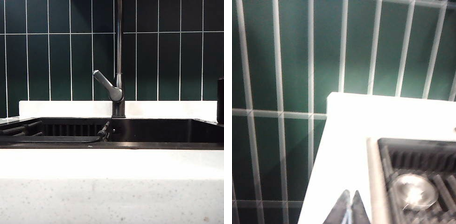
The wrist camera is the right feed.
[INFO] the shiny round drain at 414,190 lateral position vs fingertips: right 3.4 inches
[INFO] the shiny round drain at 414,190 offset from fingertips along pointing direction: 8.5 inches
